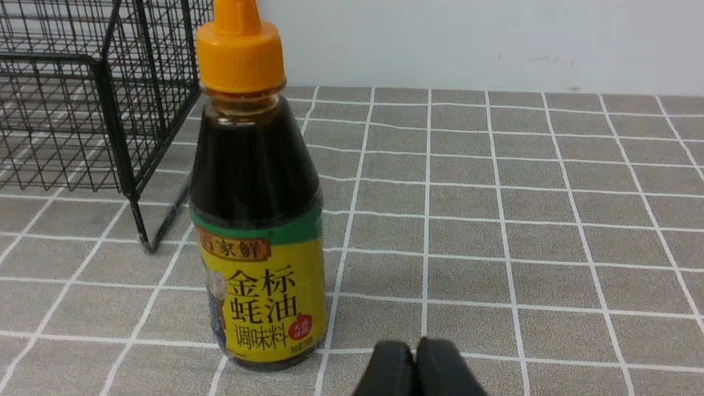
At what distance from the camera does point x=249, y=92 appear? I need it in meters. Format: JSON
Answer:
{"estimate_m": 0.269}
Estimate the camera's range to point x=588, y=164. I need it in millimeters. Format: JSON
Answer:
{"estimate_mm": 507}
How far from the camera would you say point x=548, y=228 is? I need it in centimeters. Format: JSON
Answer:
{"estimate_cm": 43.9}
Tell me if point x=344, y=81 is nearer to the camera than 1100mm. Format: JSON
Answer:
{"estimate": true}
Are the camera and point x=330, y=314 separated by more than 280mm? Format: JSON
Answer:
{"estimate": true}
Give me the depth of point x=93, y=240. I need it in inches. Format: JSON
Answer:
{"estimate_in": 16.7}
